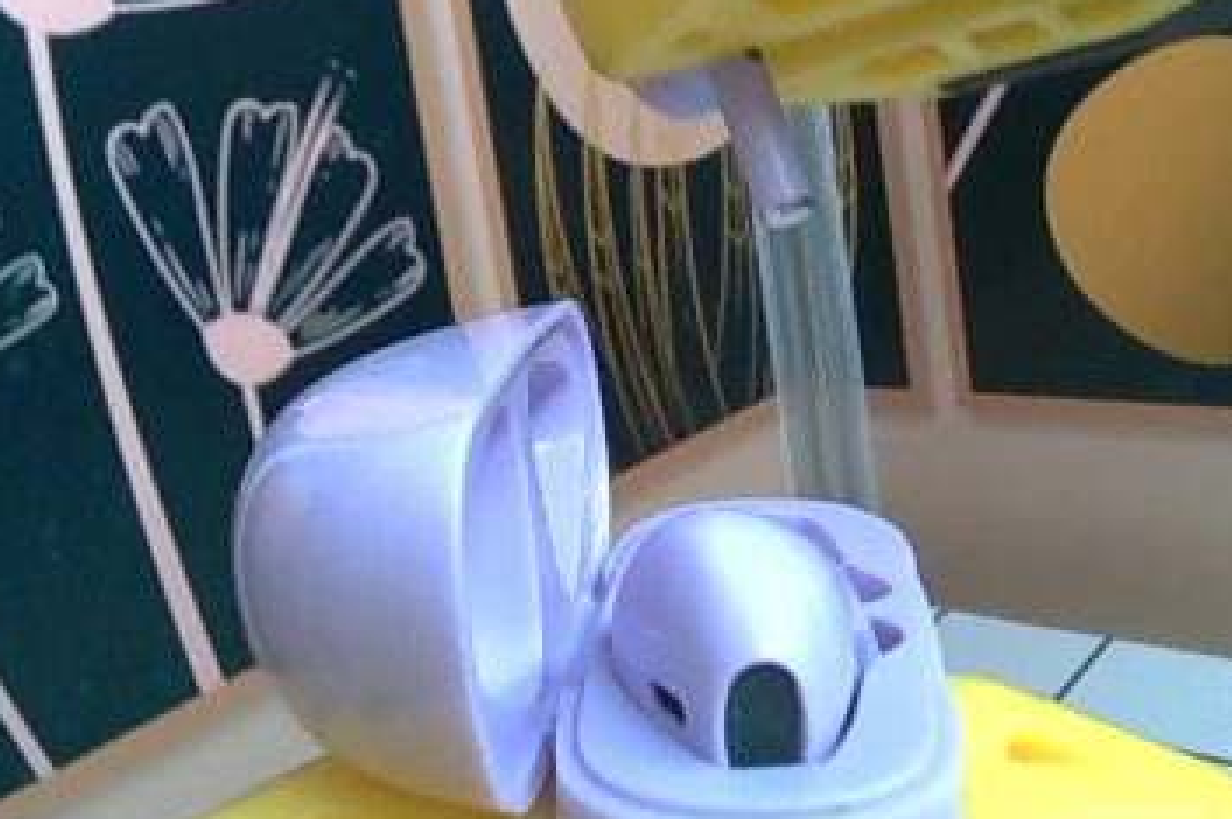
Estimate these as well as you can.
Going by the image alone, is the lid on the right or the left of the earbud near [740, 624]?
[1] left
[2] right
-> 1
Would the gripper, opening to 3cm, be wide enough for the earbud?
[1] No
[2] Yes
-> 2
